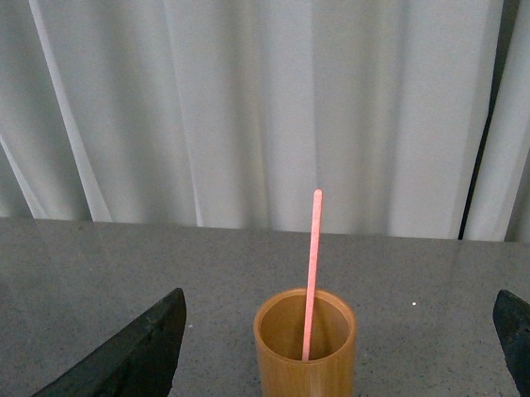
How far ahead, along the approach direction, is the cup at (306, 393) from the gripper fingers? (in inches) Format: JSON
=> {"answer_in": 3.8}
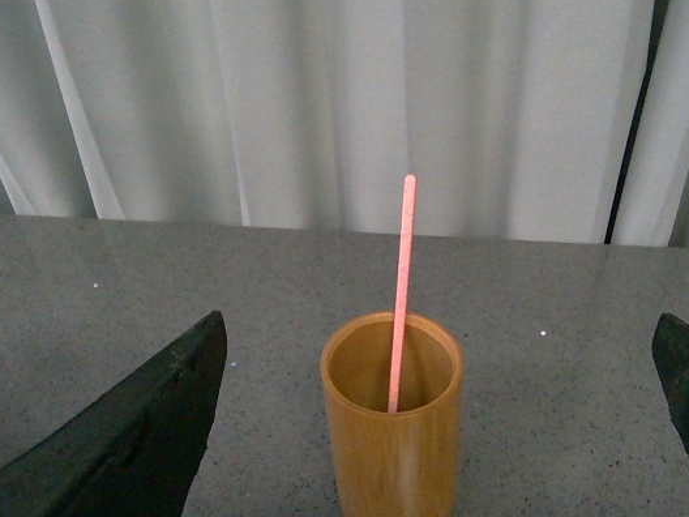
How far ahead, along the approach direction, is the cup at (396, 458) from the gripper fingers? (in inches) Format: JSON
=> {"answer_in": 3.7}
